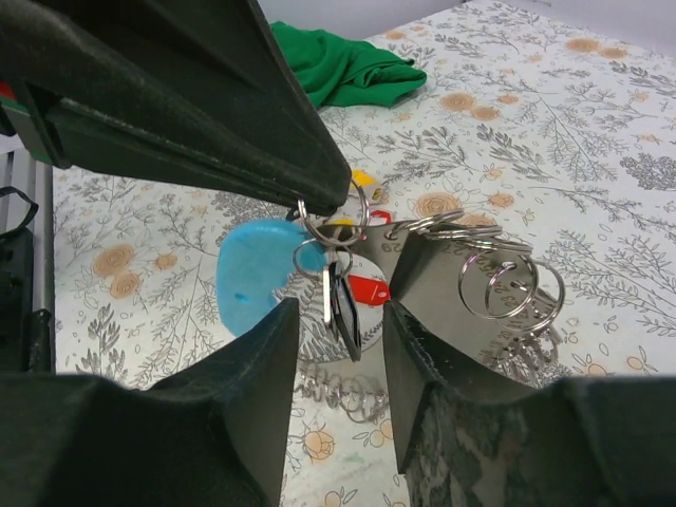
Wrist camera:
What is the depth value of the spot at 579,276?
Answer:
approx. 299 mm
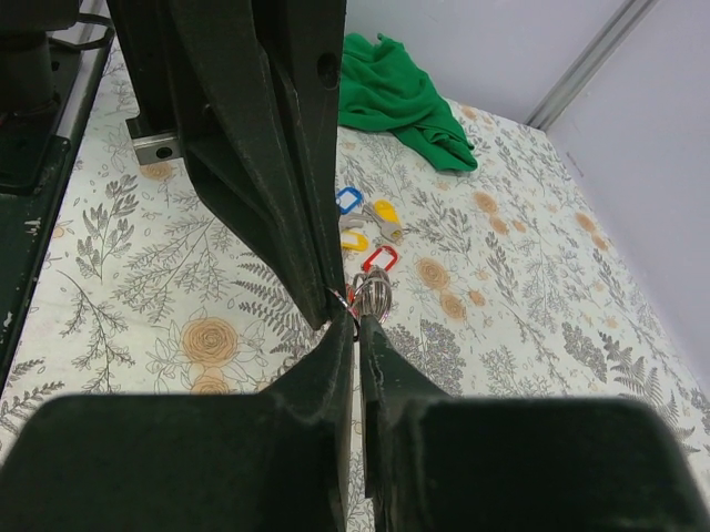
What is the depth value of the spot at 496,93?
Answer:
approx. 786 mm
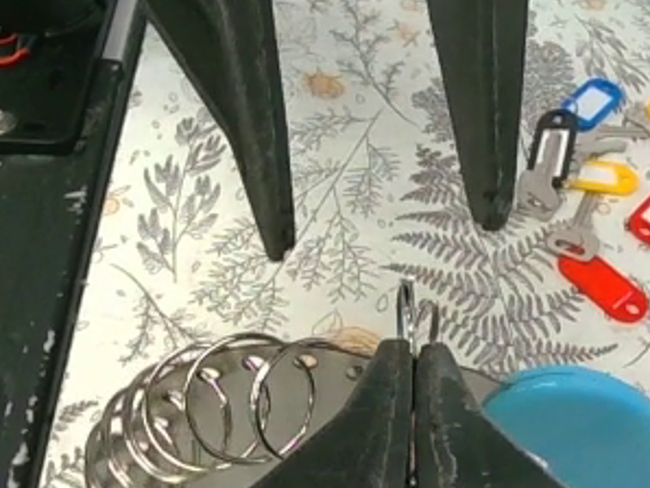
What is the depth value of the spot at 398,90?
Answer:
approx. 465 mm
